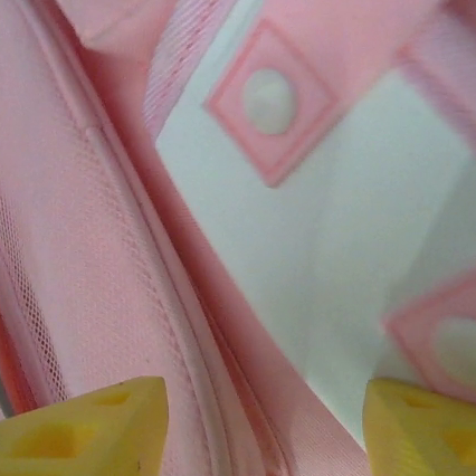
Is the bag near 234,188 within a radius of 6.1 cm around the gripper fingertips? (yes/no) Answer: yes
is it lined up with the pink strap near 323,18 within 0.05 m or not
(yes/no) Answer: no
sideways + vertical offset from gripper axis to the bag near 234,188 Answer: 0.7 cm left and 4.0 cm up
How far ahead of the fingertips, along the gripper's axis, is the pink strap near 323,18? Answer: 1.3 cm
